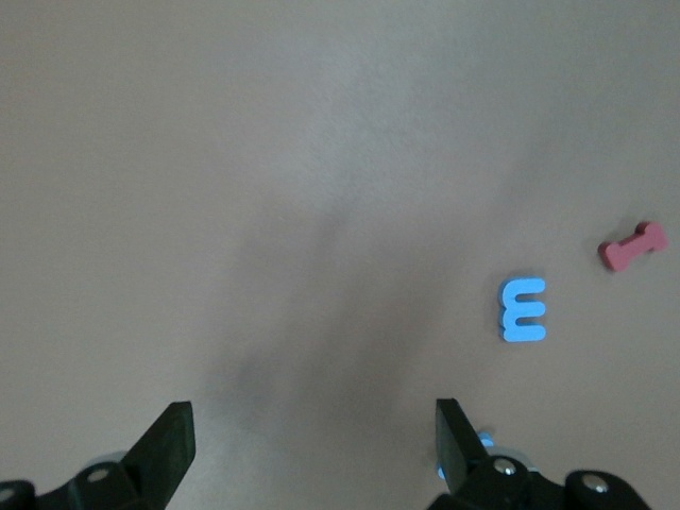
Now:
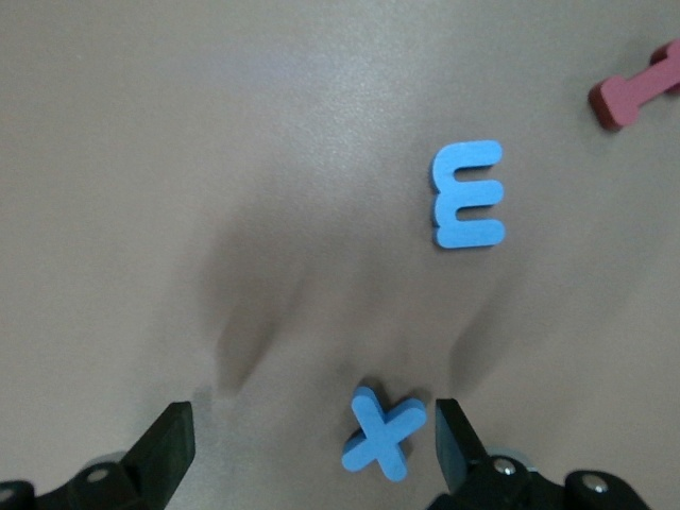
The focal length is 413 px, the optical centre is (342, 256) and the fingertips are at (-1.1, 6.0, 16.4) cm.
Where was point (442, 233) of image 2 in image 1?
[507, 332]
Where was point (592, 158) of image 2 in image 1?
[600, 287]
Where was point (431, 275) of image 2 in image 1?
[495, 356]
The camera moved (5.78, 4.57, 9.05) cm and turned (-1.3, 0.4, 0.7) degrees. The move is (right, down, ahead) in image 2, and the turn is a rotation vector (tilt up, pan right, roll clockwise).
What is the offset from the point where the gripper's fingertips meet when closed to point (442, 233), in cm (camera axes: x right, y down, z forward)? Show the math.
Same point in image 1: (507, 332)
Lens distortion: small
With the camera's turn undone = (507, 332) rotated by (1.3, -0.4, -0.7) degrees = (504, 320)
Shift in y = 320 - 233 = 87 px
Pixels from centre = 320 - 256 = 64 px
Depth = (focal length * move down - pixels from centre * move ahead) / shift = (413 * 4.57 - 64 * 9.05) / 87 = (1887.41 - 579.2) / 87 = 1308.21 / 87 = 15.0 cm
Right of the camera = (x - centre x) * depth / focal length = (442 - 342) * 15.0 / 413 = 3.6 cm
Down from the camera = (y - centre y) * depth / focal length = (233 - 256) * 15.0 / 413 = -0.8 cm
Offset = (right, down, depth) - fingertips = (3.6, -0.8, 15.0) - (-1.1, 6.0, 16.4) = (4.7, -6.8, -1.4) cm
Is that point where the fingertips would close? no
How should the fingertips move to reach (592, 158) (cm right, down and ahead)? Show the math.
Same point in image 1: (600, 287)
Lens distortion: small
With the camera's turn undone = (600, 287) rotated by (1.3, -0.4, -0.7) degrees = (596, 274)
Shift in y = 274 - 158 = 116 px
Pixels from centre = 274 - 256 = 18 px
Depth = (focal length * move down - pixels from centre * move ahead) / shift = (413 * 4.57 - 18 * 9.05) / 116 = (1887.41 - 162.9) / 116 = 1724.51 / 116 = 14.9 cm
Right of the camera = (x - centre x) * depth / focal length = (592 - 342) * 14.9 / 413 = 9.0 cm
Down from the camera = (y - centre y) * depth / focal length = (158 - 256) * 14.9 / 413 = -3.5 cm
Offset = (right, down, depth) - fingertips = (9.0, -3.5, 14.9) - (-1.1, 6.0, 16.4) = (10.1, -9.5, -1.5) cm
Is that point where the fingertips would close? no
